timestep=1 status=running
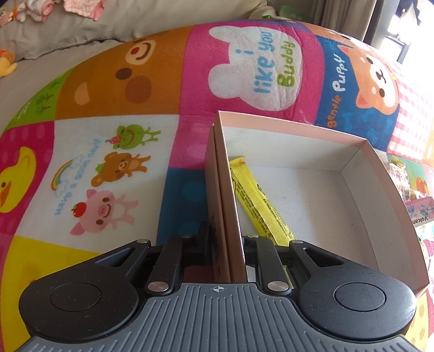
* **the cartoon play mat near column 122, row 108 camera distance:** 238 millimeters.
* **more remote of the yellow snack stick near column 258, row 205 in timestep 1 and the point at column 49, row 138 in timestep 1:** The point at column 49, row 138 in timestep 1.
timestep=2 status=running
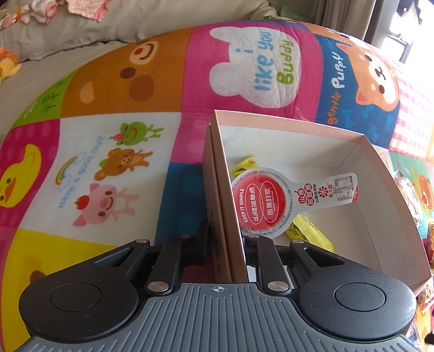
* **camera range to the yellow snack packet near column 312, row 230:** 156 millimeters.
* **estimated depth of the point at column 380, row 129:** 287 millimeters.
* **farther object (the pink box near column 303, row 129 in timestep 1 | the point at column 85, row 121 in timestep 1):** The point at column 85, row 121 in timestep 1.
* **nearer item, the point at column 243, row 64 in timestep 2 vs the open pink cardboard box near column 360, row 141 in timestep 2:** The open pink cardboard box near column 360, row 141 in timestep 2.
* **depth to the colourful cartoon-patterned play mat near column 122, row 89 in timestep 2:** 238 millimeters.
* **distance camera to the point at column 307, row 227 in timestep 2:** 157 millimeters.
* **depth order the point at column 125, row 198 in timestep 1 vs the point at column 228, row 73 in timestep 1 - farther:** The point at column 228, row 73 in timestep 1.
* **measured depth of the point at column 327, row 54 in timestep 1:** 240 millimeters.
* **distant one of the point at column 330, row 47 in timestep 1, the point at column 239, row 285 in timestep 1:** The point at column 330, row 47 in timestep 1.
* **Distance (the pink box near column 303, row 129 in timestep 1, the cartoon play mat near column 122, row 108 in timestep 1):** 227 millimeters.
